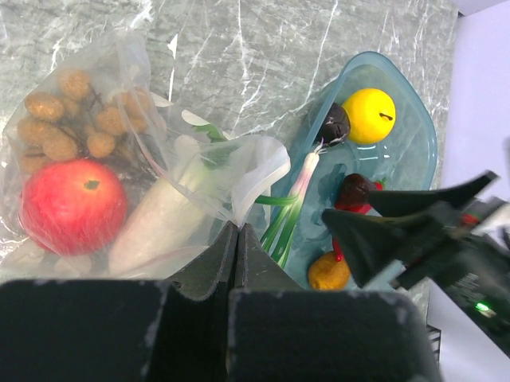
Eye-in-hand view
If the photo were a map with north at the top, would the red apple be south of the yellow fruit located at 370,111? yes
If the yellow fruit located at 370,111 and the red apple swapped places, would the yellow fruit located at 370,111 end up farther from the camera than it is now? no
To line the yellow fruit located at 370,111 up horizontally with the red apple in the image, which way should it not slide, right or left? right
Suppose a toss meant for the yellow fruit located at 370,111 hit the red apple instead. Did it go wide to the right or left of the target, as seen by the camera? left
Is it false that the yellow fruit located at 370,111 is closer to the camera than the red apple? yes
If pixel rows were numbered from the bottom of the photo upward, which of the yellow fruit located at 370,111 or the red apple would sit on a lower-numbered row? the red apple
